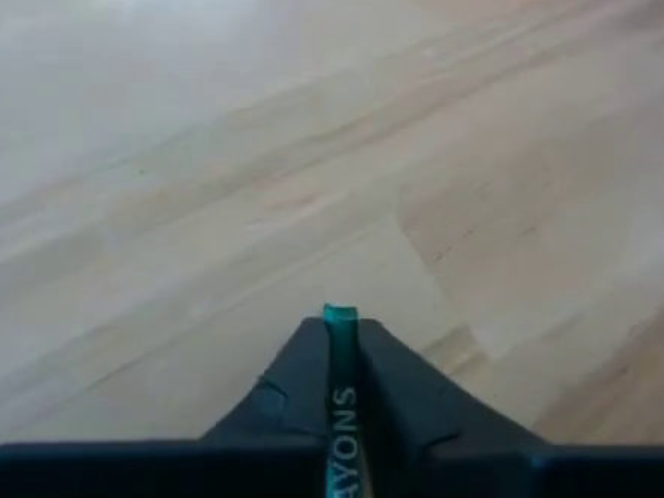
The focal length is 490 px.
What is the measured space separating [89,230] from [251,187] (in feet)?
0.12

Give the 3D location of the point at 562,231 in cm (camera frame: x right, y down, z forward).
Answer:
(5.8, -0.4, 12.6)

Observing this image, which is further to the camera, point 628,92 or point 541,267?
point 628,92

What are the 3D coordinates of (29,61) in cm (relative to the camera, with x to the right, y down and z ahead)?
(-7.4, -4.6, 11.6)

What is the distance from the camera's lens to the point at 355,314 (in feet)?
0.35

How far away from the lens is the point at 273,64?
12.7 centimetres

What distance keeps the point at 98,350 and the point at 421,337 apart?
0.225 ft

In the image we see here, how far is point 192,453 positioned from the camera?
33 mm

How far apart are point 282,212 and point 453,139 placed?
5.0 centimetres

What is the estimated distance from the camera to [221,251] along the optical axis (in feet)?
0.35

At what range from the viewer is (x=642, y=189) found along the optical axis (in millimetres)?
134

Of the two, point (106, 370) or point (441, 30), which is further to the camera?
point (441, 30)

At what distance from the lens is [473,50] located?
0.461 feet

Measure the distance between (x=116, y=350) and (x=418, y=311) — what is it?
65mm

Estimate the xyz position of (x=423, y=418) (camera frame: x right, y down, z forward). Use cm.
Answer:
(1.2, 2.2, 6.4)

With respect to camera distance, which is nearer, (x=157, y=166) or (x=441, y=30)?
(x=157, y=166)

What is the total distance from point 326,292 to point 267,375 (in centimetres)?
3.4

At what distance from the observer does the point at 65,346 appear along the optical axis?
9.5 centimetres

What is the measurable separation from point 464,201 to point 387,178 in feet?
0.07

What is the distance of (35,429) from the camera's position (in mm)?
90

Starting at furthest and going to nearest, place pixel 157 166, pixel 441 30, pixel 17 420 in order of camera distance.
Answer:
pixel 441 30
pixel 157 166
pixel 17 420

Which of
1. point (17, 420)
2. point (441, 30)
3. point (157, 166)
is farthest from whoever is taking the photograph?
point (441, 30)

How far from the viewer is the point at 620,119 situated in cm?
14.1
